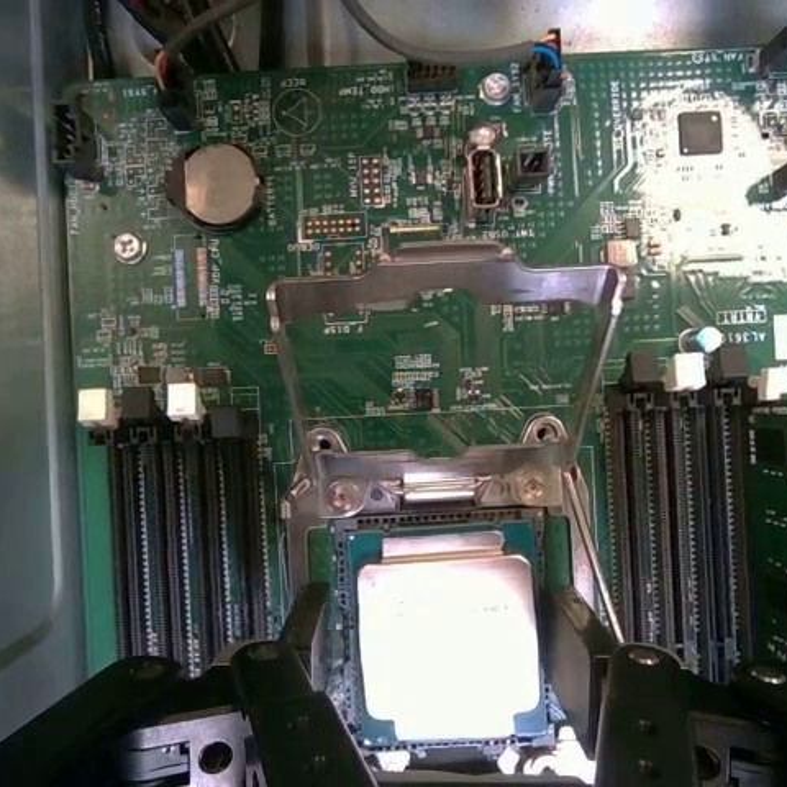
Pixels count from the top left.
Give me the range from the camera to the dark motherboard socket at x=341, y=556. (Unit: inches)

6.3 inches

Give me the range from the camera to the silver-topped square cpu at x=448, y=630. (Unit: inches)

6.1 inches

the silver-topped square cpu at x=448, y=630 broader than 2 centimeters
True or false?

true

